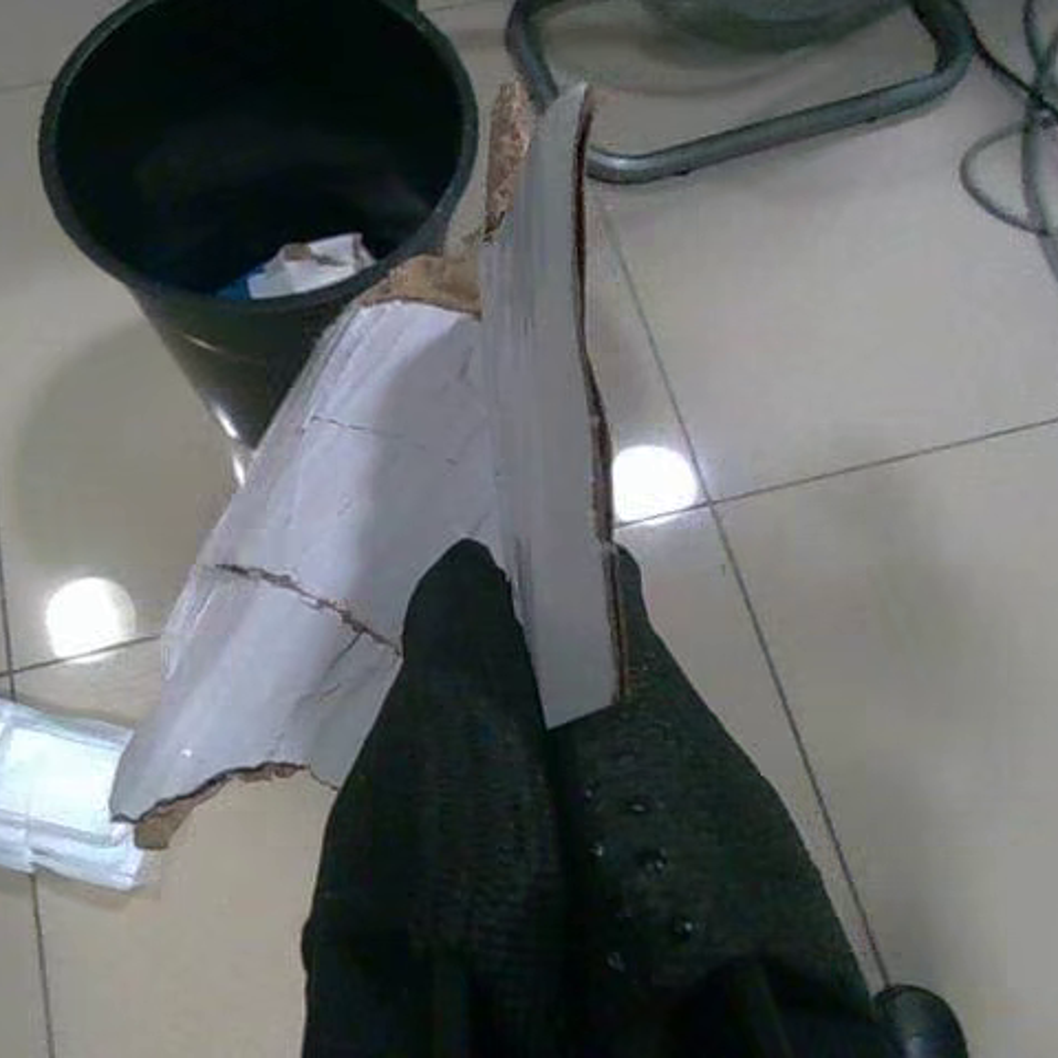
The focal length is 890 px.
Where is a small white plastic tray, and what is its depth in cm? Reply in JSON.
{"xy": [34, 783], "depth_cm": 62.4}
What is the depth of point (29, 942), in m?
0.591
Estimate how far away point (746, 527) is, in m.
0.720
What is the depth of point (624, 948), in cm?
5.7
